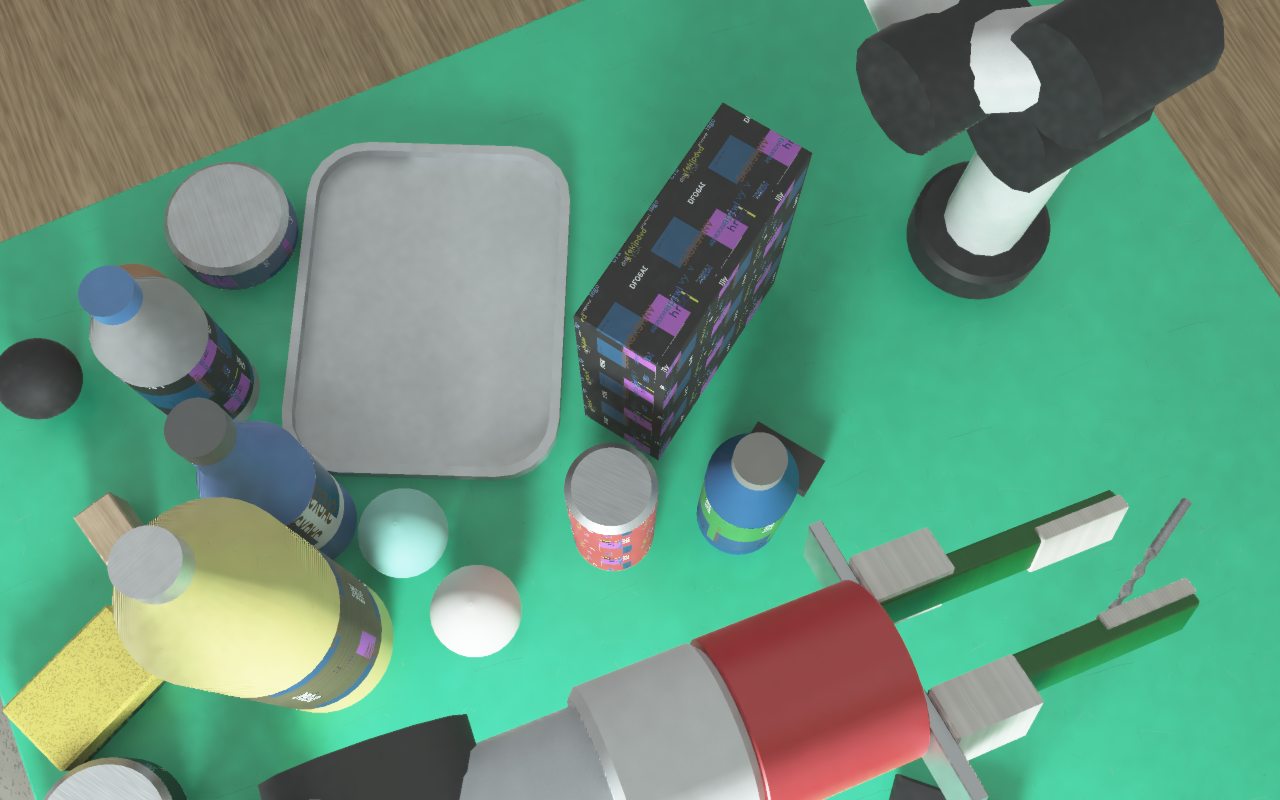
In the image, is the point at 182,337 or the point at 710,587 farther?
the point at 710,587

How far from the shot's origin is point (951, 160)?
903 millimetres

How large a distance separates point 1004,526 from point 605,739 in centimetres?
50.1

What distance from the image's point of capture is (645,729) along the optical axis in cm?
39.5

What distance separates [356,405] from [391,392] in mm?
25

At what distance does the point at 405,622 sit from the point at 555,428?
0.159m

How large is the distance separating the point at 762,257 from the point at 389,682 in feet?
1.167

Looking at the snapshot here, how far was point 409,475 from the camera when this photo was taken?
32.41 inches

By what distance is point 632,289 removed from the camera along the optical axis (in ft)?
2.187

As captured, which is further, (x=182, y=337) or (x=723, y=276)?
(x=182, y=337)

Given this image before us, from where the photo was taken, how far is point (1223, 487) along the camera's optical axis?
2.738 ft

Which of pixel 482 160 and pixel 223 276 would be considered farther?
pixel 482 160

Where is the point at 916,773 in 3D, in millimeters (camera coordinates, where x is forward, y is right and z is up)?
(779, 173, -234)

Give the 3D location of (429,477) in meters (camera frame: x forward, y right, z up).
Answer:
(0.827, -0.140, -0.051)

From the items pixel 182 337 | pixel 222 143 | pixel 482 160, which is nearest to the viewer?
pixel 182 337

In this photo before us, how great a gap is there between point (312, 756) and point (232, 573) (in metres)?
0.282

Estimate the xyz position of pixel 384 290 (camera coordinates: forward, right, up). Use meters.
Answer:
(0.867, -0.178, 0.076)

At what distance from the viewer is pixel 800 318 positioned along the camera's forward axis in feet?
2.844

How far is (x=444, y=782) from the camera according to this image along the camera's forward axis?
0.387m

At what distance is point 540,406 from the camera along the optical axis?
0.843m

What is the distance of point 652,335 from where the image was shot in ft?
2.163

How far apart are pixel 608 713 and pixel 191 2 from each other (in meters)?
1.677

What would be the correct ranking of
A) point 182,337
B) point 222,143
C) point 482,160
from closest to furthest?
point 182,337
point 482,160
point 222,143
